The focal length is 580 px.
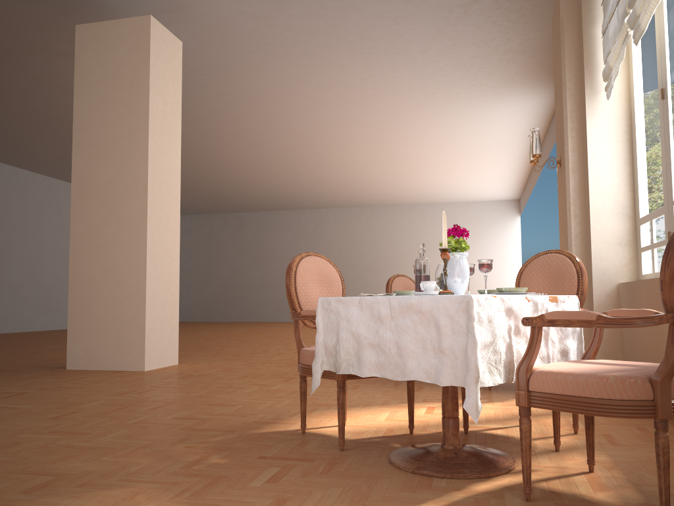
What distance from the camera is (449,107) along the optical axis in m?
10.0

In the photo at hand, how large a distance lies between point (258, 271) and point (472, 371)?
1951cm

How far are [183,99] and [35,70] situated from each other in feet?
7.19

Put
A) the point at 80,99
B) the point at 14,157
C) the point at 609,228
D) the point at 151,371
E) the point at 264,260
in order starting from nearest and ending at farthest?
1. the point at 609,228
2. the point at 151,371
3. the point at 80,99
4. the point at 14,157
5. the point at 264,260

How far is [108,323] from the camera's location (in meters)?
5.86

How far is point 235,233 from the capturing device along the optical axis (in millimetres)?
21426

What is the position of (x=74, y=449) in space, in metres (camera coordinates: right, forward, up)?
(-1.19, 2.64, -0.86)

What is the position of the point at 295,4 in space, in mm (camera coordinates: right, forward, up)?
(-470, 6569, 2869)

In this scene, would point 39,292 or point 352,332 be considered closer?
point 352,332

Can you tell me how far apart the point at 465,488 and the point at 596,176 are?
367 cm

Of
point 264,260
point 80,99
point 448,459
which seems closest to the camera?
point 448,459

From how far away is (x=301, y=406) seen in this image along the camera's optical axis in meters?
2.93

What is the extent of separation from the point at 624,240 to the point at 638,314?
9.89ft

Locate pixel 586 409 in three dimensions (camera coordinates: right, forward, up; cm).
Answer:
(76, 177, -45)

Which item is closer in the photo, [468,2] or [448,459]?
[448,459]

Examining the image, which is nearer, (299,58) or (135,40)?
(135,40)

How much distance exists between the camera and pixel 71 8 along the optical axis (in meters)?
6.61

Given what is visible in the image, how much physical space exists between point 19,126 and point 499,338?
11.4 metres

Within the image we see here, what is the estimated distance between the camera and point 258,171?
48.7 feet

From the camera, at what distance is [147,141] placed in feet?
19.3

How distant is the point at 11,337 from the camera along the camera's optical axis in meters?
12.1

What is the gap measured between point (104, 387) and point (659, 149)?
4.56 meters

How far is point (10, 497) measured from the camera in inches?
78.6
